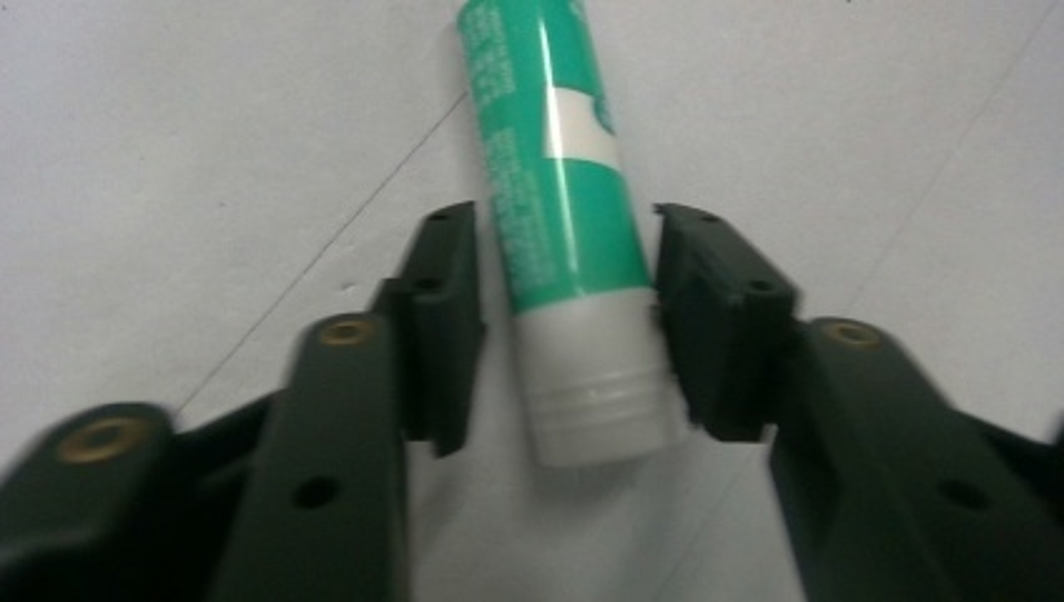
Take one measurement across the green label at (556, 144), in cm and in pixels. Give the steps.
Real span ≈ 2.2 cm
Edges: (488, 158), (611, 133)
Span in pixels = sqrt((611 - 488)^2 + (158 - 133)^2) = 126 px
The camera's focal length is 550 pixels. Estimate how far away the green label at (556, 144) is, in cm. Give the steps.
Distance = focal length * real span / span in pixels = 550 * 2.2 / 126 = 9.6 cm
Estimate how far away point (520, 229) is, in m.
0.09
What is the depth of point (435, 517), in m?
0.10
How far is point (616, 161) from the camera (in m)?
0.09
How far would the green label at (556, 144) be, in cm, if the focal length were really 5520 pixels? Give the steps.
Distance = focal length * real span / span in pixels = 5520 * 2.2 / 126 = 96.4 cm
